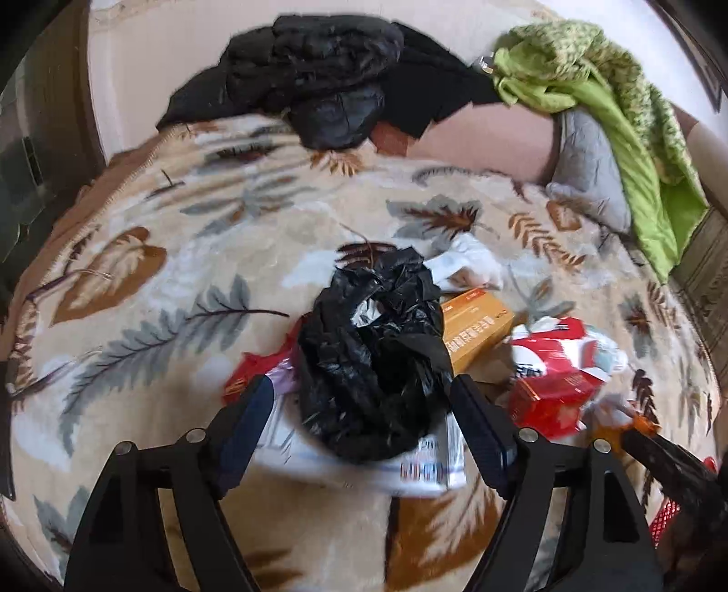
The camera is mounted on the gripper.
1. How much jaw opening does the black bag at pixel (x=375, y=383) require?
Measured across, the black bag at pixel (x=375, y=383) comes to 7.6 centimetres.
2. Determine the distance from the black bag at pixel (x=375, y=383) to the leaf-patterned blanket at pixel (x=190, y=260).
The black bag at pixel (x=375, y=383) and the leaf-patterned blanket at pixel (x=190, y=260) are 22.1 centimetres apart.
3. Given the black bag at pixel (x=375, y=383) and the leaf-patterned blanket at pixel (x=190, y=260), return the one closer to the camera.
Of the black bag at pixel (x=375, y=383) and the leaf-patterned blanket at pixel (x=190, y=260), the one in front from the camera's view is the black bag.
